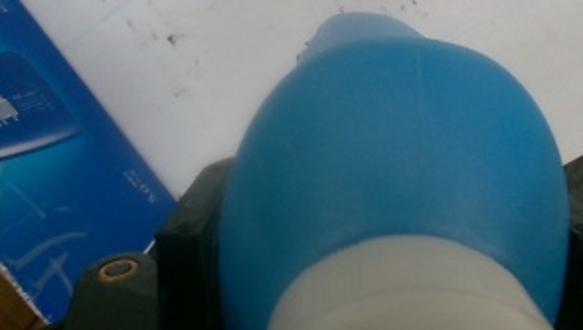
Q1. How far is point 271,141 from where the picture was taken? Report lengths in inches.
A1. 2.9

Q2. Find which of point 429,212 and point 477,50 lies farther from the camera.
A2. point 477,50

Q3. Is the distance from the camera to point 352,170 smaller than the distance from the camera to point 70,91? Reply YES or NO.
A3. YES

